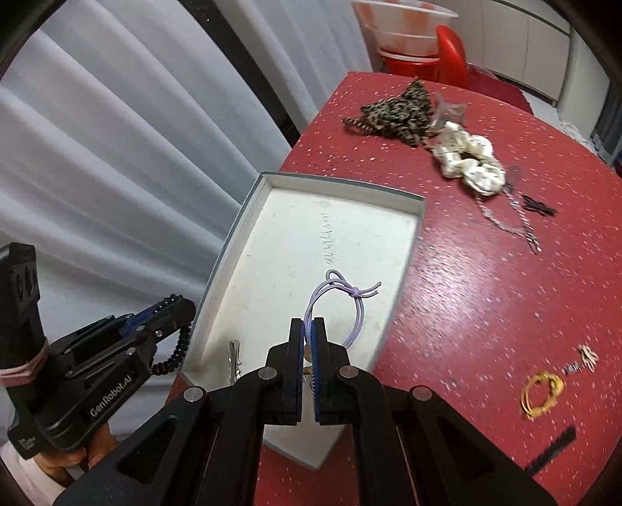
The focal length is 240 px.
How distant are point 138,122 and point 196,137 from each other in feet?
0.41

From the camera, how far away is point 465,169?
206 millimetres

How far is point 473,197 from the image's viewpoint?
0.22 metres

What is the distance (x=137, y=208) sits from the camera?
30.9cm

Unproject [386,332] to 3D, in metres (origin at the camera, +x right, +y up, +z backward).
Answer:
(0.077, -0.063, -0.210)

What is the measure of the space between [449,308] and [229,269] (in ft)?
0.85

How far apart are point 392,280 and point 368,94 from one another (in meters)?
0.33

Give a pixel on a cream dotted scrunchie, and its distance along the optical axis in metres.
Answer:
(470, 164), 0.202 metres

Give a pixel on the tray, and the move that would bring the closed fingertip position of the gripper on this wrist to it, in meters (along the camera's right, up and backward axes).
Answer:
[280,233], offset (-0.030, 0.076, -0.165)

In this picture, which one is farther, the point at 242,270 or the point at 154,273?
the point at 154,273

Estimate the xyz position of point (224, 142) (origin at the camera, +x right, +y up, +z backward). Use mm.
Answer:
(-151, 232, -392)

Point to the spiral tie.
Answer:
(177,350)

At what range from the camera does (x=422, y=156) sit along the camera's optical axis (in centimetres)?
25.6

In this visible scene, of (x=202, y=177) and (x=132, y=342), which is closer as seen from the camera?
(x=132, y=342)

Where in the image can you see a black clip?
[551,449]

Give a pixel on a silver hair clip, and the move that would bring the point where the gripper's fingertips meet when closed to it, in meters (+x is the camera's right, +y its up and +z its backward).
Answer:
(234, 357), offset (-0.085, -0.074, -0.134)

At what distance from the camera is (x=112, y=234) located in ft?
1.04

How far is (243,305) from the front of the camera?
28.4 centimetres

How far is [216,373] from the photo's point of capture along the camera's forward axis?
0.891 ft

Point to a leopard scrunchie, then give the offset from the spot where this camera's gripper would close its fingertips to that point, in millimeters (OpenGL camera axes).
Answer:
(400,111), offset (128, 243, -124)

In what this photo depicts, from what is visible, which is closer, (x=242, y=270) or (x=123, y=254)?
(x=242, y=270)

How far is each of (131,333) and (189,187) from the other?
33.3 centimetres

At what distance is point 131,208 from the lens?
300mm
